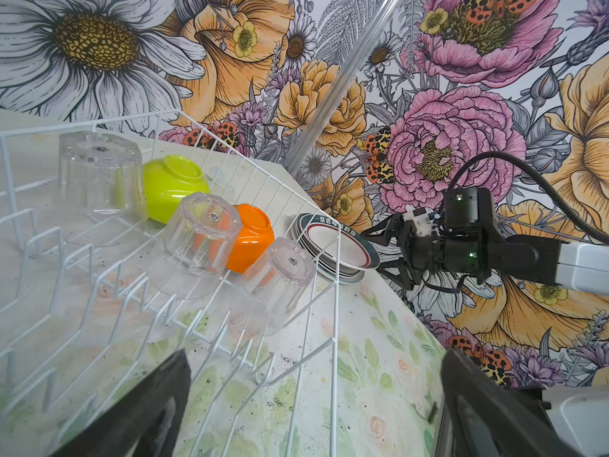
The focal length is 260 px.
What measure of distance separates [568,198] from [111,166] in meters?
0.80

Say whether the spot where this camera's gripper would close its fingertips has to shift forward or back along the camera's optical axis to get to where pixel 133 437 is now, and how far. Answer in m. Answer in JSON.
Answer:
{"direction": "back", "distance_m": 0.024}

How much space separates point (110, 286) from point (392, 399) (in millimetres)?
415

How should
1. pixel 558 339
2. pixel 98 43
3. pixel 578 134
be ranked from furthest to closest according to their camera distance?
pixel 558 339, pixel 578 134, pixel 98 43

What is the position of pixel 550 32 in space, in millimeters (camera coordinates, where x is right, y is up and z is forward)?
(535, 397, 516)

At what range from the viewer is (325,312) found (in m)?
0.46

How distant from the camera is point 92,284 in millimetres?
278

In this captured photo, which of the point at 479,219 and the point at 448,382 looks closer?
the point at 448,382

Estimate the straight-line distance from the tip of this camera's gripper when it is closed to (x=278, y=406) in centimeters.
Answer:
25.1

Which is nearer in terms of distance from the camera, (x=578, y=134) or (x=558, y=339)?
(x=578, y=134)

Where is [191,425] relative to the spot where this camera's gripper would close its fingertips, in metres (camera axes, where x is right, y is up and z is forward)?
(-0.106, -0.120, 0.150)

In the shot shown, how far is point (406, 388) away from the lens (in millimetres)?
441

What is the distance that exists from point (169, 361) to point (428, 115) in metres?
0.77

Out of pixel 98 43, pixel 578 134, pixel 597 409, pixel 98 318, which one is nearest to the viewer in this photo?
pixel 98 318

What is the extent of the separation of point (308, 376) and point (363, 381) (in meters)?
0.10

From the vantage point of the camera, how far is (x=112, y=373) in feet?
0.79

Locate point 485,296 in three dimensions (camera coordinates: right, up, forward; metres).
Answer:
(0.456, -0.159, 0.627)

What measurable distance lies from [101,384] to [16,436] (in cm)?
4.9

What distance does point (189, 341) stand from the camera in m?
0.30

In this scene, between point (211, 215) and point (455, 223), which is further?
point (455, 223)

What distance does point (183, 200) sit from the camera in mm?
273

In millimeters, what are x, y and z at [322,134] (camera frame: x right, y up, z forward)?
(61, 301, 862)

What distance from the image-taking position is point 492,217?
0.37 metres

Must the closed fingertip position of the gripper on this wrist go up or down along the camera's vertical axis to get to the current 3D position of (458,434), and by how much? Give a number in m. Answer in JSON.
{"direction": "down", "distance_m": 0.019}

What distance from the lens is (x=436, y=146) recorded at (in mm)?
663

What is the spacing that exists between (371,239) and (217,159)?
0.41m

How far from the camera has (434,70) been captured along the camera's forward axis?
650 mm
